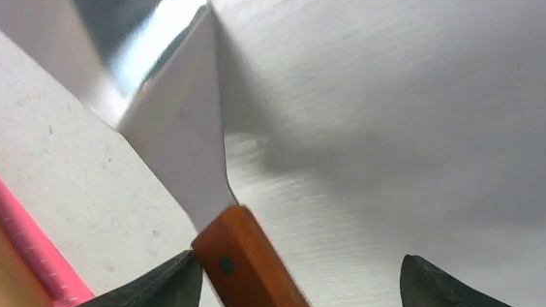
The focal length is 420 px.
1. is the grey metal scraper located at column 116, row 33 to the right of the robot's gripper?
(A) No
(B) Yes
(A) No
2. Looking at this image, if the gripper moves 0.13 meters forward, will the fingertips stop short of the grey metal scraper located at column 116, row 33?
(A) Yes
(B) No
(B) No
